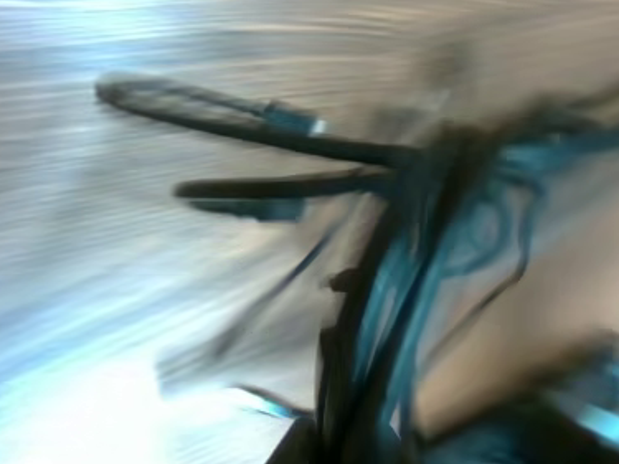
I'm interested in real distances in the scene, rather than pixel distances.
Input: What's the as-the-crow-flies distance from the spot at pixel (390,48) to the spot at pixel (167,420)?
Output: approx. 24.2 centimeters
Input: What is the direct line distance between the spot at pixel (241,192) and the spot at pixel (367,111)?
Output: approx. 8.6 centimeters
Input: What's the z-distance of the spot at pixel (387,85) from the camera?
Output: approx. 31.0 centimeters
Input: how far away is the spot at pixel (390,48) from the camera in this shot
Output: approx. 30.5 centimeters
